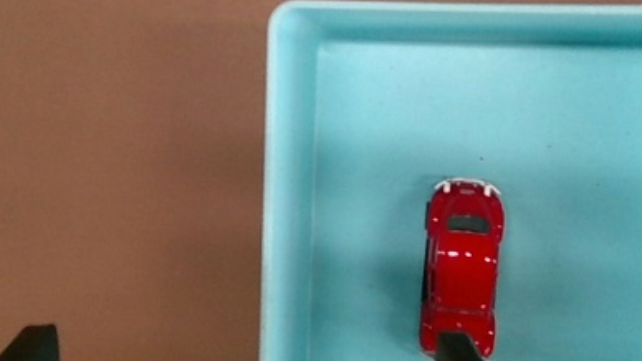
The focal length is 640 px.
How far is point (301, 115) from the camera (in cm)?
37.9
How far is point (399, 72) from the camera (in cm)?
40.5
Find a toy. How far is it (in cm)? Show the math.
Location: (465, 211)
Edge pixels: (425, 264), (497, 268)
Size in the image = √((497 − 425)² + (268 − 264)²) = 72 px
Physical size ≈ 4.1 cm
Depth = focal length × physical size / size in the image = 640 × 4.1 / 72 = 36.4 cm
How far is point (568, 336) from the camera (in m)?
0.396
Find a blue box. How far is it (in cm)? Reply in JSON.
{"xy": [631, 131], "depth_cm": 38.3}
